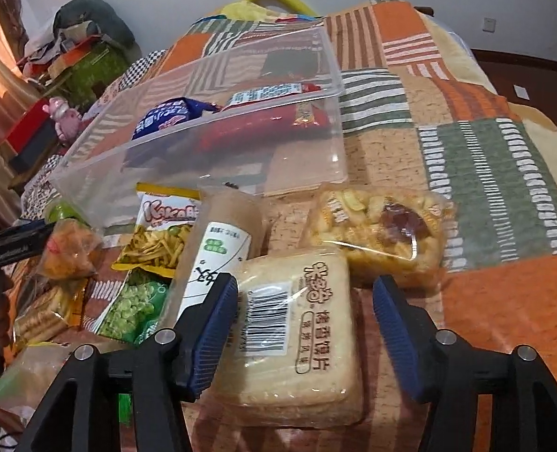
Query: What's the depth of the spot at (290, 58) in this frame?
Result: roughly 26.0 centimetres
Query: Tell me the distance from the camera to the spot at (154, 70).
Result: roughly 64.2 centimetres
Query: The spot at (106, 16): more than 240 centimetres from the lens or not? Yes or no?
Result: no
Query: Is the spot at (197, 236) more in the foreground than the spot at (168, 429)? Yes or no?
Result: no
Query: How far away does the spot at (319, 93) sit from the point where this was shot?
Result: roughly 14.4 centimetres
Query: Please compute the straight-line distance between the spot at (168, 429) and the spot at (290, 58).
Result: roughly 30.3 centimetres
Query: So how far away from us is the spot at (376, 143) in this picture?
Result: roughly 20.8 centimetres
